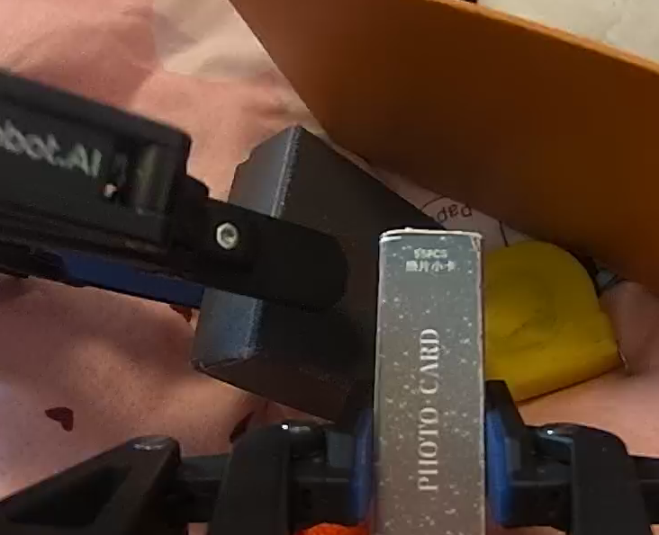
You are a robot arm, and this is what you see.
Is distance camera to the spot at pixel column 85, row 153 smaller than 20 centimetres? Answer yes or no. Yes
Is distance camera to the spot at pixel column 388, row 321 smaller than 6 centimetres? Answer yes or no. No
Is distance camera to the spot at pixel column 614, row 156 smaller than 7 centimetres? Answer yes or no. No
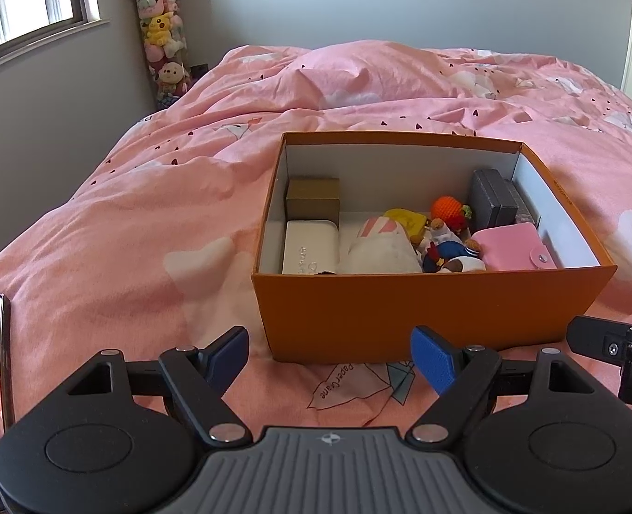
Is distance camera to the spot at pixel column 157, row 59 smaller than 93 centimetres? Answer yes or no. No
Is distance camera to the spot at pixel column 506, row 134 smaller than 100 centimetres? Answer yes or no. Yes
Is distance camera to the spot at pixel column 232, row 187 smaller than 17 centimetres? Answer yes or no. No
